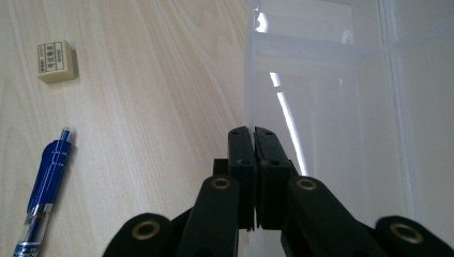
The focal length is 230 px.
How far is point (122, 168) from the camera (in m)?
0.173
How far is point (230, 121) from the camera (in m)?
0.195
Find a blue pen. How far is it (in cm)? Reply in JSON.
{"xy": [56, 153], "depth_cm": 16.2}
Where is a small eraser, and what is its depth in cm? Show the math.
Pixel: (56, 65)
Edges: (51, 42), (57, 81)
Span in the image = √((57 - 51)² + (81 - 42)²) = 39 px
Actual span ≈ 3.3 cm
Distance from the camera = focal length × actual span / span in the image = 230 × 3.3 / 39 = 19.5 cm
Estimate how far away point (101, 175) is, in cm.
16.9
